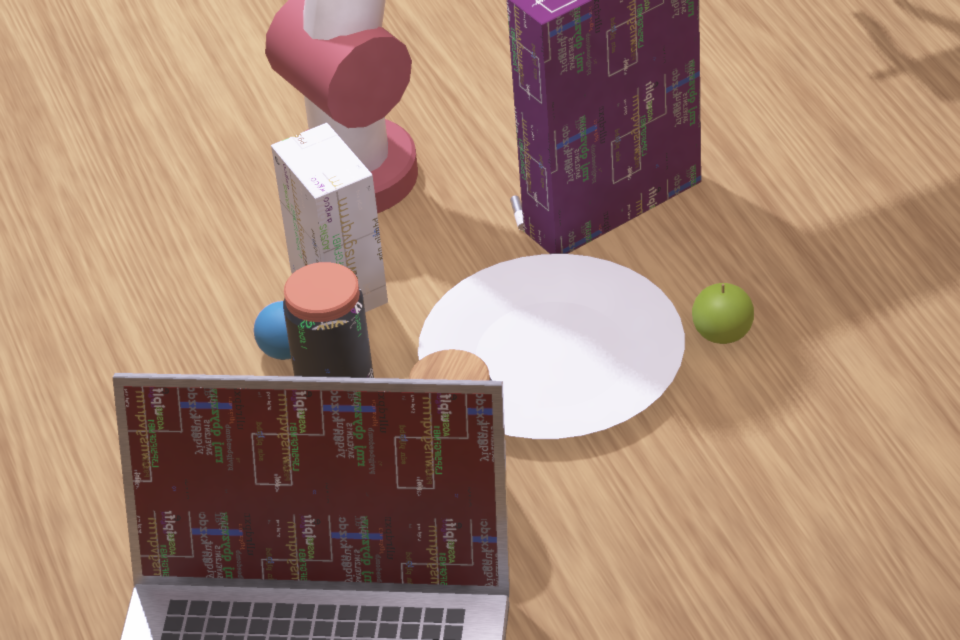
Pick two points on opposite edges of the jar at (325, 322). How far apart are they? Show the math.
True size ≈ 7.2 cm
Edge pixels: (286, 328), (365, 317)
Size in pixels = √((365 - 286)² + (328 - 317)²) = 80 px
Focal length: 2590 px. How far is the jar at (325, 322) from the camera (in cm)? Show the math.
Distance = focal length · true size / size in pixels = 2590 · 7.2 / 80 = 233.1 cm
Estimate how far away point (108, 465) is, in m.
2.433
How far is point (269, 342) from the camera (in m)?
2.487
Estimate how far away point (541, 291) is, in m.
2.557
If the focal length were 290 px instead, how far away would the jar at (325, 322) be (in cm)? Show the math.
Distance = focal length · true size / size in pixels = 290 · 7.2 / 80 = 26.1 cm
